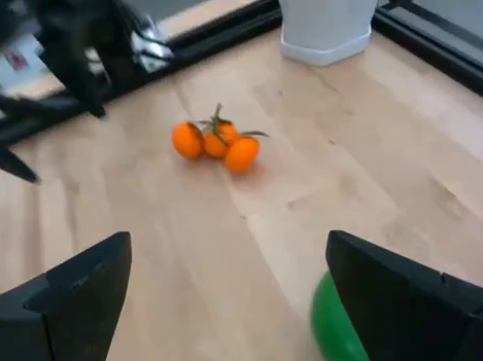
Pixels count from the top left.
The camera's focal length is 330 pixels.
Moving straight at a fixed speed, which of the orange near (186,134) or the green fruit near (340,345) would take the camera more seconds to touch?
the orange
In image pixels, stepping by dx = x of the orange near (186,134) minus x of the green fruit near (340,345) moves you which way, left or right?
left
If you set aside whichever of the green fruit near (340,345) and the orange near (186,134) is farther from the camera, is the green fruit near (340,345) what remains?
yes
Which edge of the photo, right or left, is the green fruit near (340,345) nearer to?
right
